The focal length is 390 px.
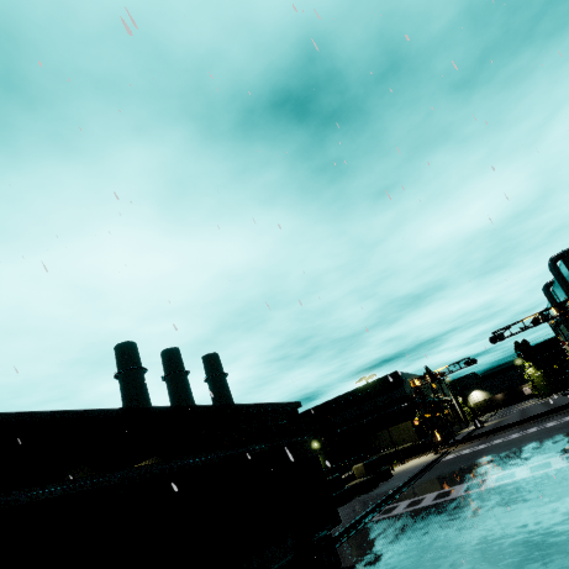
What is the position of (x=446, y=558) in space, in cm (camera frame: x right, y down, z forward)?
(400, 676, 909)

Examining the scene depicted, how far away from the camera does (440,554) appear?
31.2 ft

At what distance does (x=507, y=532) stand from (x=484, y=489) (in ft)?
22.6

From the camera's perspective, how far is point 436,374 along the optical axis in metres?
49.2

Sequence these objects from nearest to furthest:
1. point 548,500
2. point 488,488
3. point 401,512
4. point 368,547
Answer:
point 548,500 < point 368,547 < point 488,488 < point 401,512

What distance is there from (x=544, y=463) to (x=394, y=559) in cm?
998

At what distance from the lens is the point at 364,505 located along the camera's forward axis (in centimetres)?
2090

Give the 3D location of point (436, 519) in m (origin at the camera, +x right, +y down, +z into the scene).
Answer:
(5.46, 8.42, 13.35)

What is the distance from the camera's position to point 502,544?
868 centimetres

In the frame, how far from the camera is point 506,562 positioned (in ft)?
25.1

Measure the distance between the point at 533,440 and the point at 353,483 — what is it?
1238 centimetres

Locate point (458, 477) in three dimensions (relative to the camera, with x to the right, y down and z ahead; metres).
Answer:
(9.71, 10.77, 20.95)

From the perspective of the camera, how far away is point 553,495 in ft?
36.6

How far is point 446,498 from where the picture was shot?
53.9 ft

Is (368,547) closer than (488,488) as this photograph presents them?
Yes

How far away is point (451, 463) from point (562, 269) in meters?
34.1

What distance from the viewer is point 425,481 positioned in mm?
23721

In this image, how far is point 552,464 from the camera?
15.5 metres

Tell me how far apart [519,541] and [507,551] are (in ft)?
1.86

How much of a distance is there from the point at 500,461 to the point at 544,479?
8.86 meters

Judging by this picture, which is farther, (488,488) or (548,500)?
(488,488)

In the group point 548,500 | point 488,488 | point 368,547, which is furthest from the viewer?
point 488,488

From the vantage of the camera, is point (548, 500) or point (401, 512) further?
point (401, 512)
